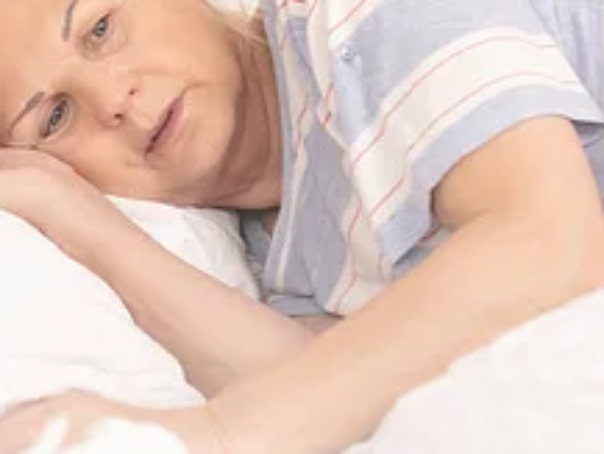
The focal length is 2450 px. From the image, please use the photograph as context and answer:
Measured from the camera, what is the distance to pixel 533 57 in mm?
1654

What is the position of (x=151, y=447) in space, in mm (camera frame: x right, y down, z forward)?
(-73, 106, 1189)

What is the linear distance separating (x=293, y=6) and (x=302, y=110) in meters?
0.08

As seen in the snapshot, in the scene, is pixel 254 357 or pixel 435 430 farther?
pixel 254 357

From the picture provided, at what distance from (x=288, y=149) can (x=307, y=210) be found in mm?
51

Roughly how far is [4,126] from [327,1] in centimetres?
29

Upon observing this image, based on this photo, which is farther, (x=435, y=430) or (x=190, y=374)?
(x=190, y=374)

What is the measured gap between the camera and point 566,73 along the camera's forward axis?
1.67m

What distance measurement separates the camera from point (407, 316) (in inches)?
60.1

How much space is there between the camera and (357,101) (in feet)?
5.58

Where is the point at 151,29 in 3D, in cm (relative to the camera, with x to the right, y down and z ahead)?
(-11, -15, 182)

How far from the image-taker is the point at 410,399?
1.44m

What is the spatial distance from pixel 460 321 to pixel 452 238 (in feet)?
0.22

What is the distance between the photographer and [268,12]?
6.10 feet

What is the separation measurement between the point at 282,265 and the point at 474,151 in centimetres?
32

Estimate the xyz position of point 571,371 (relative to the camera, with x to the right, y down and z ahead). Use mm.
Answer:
(149, 80, 1356)

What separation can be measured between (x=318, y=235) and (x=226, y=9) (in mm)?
213

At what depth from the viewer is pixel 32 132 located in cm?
184

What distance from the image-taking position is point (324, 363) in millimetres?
1526

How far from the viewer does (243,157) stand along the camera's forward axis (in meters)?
1.92
